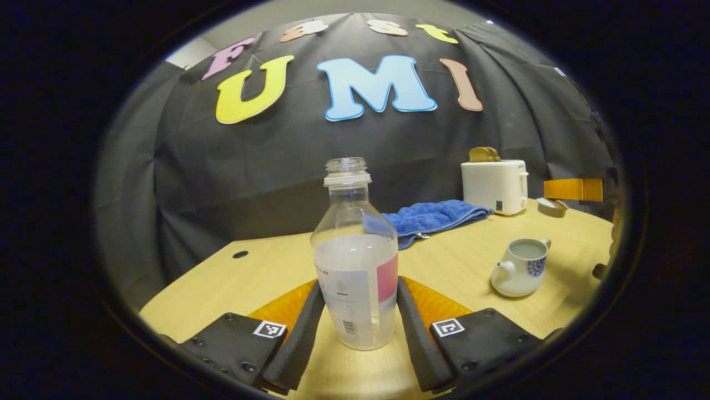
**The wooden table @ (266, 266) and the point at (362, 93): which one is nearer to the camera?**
wooden table @ (266, 266)

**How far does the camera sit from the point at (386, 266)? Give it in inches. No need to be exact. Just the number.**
4

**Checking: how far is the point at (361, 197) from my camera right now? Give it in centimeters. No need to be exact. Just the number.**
11

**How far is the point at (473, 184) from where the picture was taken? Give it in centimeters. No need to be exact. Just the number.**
49

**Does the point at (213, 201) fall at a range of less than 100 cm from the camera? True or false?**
true

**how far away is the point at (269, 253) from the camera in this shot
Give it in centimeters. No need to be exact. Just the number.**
47

